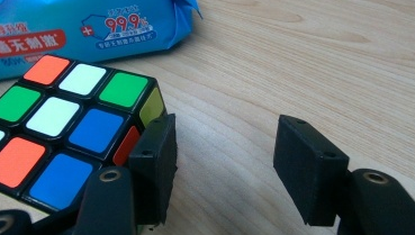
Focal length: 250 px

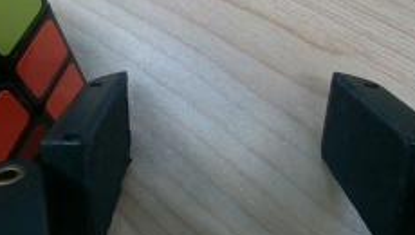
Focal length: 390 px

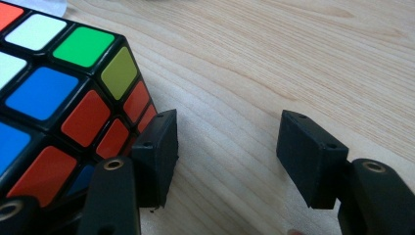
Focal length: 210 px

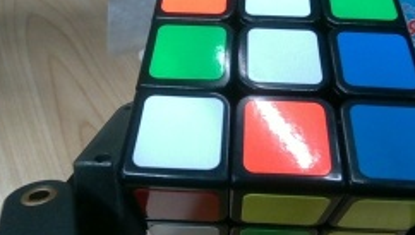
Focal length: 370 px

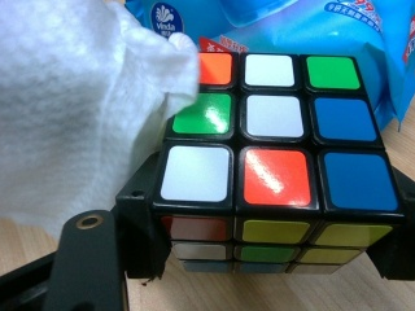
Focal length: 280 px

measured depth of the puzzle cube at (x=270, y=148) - 6.2 cm
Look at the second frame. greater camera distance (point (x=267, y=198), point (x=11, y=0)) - Point (x=267, y=198)
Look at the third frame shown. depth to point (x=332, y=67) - 13.4 cm
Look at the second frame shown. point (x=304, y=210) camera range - 10.4 cm
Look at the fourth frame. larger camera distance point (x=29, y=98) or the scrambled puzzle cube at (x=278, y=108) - Point (x=29, y=98)
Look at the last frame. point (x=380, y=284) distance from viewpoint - 13.0 cm
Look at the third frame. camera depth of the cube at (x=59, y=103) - 5.6 cm
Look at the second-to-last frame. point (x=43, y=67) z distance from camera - 19.7 cm
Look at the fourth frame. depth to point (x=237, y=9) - 7.4 cm
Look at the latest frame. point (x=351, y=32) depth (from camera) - 14.1 cm
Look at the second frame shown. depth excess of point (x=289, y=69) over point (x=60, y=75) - 3.6 cm
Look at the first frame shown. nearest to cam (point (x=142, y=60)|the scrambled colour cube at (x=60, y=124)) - The scrambled colour cube at (x=60, y=124)
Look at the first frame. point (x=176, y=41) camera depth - 17.9 cm
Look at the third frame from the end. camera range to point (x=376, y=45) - 14.3 cm
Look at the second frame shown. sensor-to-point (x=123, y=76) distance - 9.3 cm
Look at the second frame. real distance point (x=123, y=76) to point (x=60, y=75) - 1.5 cm
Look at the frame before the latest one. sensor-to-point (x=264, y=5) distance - 7.4 cm
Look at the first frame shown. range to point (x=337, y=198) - 7.1 cm
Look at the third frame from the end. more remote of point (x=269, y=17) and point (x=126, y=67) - Point (x=269, y=17)
